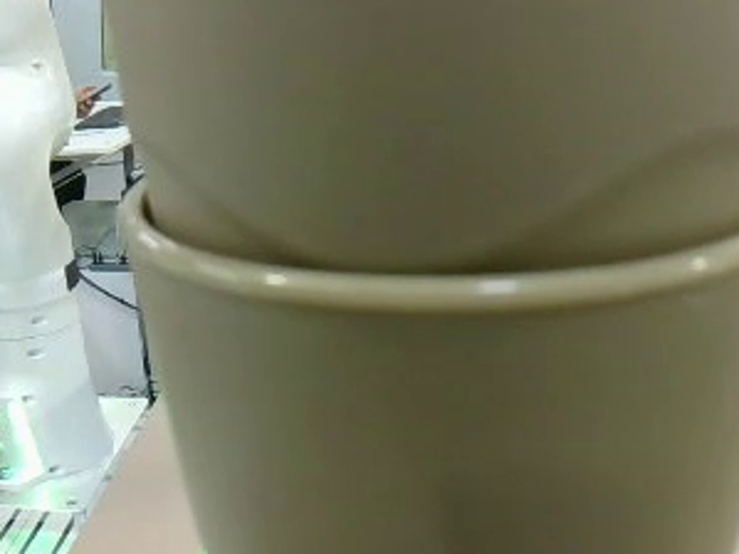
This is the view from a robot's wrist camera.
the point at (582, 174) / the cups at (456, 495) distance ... 3.1 cm
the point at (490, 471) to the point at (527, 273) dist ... 1.8 cm
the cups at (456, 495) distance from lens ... 7.8 cm
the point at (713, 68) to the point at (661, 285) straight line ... 1.8 cm
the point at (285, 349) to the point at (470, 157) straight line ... 2.3 cm
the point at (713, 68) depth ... 6.7 cm
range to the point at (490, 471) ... 7.6 cm
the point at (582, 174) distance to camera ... 6.7 cm
